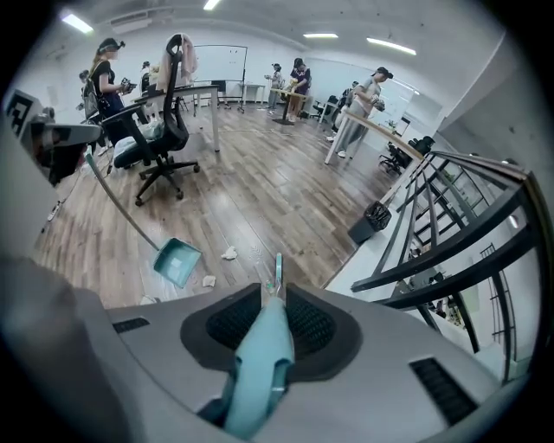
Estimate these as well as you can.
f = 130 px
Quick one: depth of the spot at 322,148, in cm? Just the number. 209.1
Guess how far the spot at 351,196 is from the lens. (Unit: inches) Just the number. 53.7
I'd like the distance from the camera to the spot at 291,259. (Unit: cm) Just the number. 82.7
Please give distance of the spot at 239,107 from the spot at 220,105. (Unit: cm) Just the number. 74.8
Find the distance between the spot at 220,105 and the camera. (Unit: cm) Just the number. 323.2
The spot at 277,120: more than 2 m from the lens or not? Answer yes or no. Yes.
